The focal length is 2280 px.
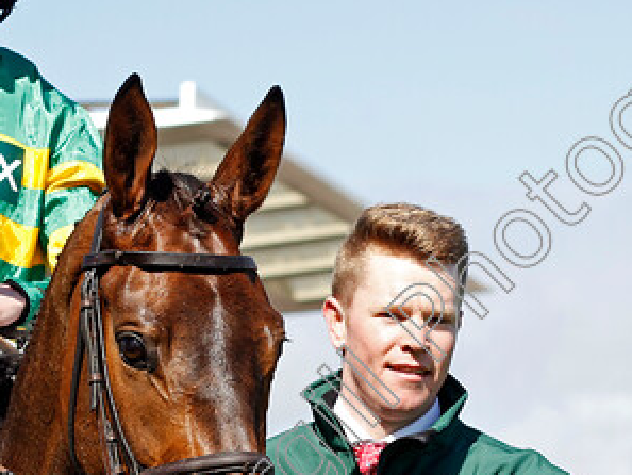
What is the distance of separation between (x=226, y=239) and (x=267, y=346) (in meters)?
0.24

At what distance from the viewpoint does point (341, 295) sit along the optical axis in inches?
145

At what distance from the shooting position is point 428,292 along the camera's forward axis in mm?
3561

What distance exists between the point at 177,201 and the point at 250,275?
0.20m

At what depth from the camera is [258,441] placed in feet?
10.9

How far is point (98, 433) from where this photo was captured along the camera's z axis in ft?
11.6

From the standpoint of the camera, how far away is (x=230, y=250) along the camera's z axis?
355 cm

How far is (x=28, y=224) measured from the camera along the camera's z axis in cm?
453

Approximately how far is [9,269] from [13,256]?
0.03 m

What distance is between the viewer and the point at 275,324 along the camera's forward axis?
343 centimetres

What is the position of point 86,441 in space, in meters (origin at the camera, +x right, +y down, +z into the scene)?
(-0.36, 0.32, 3.59)

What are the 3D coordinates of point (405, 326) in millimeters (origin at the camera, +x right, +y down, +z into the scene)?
(139, 139, 3568)

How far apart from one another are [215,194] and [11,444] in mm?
599

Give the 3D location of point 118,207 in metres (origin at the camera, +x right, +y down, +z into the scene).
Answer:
(-0.31, -0.05, 3.61)

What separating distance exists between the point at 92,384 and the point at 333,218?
149 feet

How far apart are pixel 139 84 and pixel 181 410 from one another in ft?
1.81

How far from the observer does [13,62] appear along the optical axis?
15.4 ft

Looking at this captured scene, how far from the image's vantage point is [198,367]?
333cm
